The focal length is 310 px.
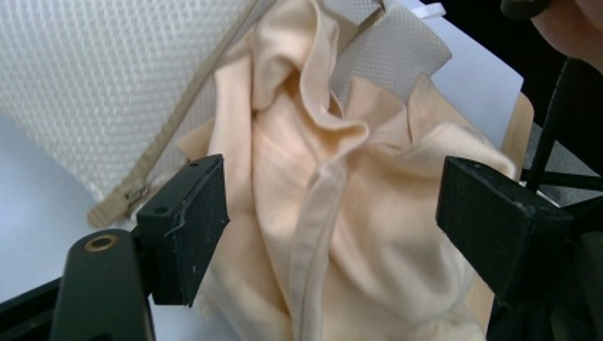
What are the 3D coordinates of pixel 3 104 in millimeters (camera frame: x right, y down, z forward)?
(-129, -29, 133)

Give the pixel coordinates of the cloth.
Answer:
(370,235)

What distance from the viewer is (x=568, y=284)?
0.06 metres

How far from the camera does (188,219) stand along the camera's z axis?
0.227 ft

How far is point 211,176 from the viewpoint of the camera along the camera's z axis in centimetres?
8.2

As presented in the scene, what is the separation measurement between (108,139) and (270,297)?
97 millimetres

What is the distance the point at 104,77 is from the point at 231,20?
0.195 ft

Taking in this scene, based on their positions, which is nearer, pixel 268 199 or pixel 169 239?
pixel 169 239

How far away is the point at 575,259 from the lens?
0.199 feet

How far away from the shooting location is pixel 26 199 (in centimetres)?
16.0

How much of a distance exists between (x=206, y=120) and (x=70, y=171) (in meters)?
0.07

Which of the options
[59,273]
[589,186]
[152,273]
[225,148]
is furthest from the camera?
[589,186]

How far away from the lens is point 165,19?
130 mm

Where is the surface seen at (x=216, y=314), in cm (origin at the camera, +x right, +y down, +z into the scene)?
(-4.6, 7.8, 16.7)

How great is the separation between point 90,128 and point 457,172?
0.478 ft

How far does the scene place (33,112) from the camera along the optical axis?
0.13m

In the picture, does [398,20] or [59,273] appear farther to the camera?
[398,20]

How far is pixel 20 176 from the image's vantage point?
163 mm
